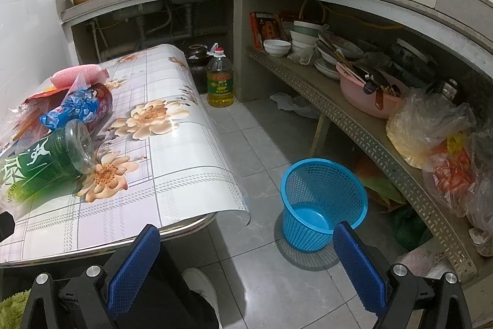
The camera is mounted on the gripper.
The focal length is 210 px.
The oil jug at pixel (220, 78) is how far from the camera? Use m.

approximately 1.119 meters

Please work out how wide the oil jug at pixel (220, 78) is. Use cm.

approximately 15.1 centimeters

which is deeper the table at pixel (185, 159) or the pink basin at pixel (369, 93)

the pink basin

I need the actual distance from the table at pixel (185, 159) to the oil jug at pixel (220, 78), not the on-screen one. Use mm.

approximately 1004 millimeters

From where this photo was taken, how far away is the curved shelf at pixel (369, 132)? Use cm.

approximately 49.4 centimeters

